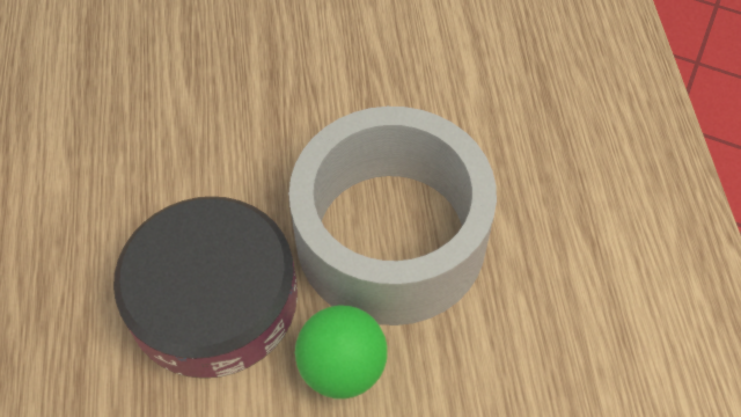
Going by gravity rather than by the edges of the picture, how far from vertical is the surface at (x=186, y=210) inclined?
89°
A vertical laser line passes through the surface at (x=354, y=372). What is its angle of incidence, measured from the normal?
51°
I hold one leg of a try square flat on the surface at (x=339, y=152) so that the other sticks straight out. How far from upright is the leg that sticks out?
90°
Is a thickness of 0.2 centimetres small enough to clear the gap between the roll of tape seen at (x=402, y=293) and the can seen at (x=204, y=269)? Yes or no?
yes
